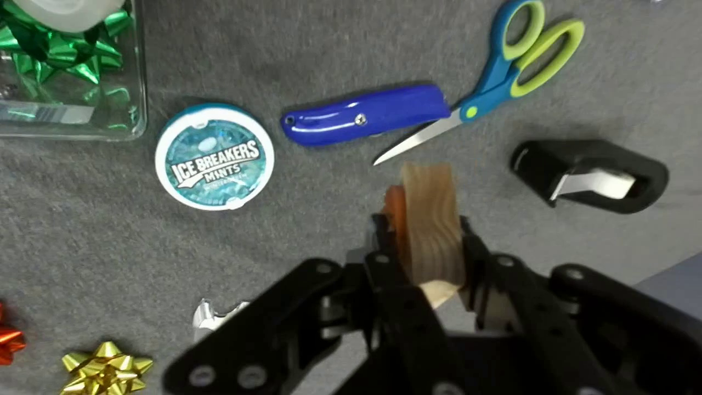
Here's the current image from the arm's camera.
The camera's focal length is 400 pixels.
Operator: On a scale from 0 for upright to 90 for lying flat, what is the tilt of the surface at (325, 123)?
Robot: 71°.
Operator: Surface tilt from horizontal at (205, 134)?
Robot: 1°.
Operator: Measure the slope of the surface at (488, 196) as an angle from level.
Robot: 0°.
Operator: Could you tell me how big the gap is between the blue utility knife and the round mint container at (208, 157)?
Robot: 1.3 centimetres.
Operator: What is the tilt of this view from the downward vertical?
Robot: 39°.
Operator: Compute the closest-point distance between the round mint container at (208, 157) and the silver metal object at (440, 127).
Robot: 9.2 centimetres.
